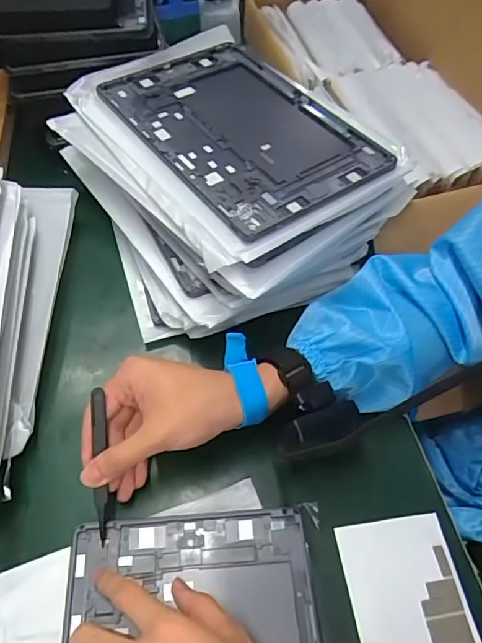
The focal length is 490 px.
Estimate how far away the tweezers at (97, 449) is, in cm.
35.0
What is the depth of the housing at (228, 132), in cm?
45.5
